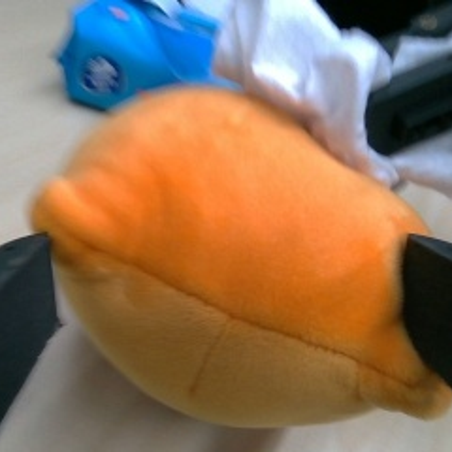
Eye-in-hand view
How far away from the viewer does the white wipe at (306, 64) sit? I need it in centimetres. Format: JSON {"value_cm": 10.5}
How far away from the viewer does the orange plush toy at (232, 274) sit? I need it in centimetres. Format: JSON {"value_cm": 8.6}
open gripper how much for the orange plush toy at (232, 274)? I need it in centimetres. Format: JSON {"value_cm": 10.3}
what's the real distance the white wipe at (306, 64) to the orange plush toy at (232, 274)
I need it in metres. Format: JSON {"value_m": 0.059}
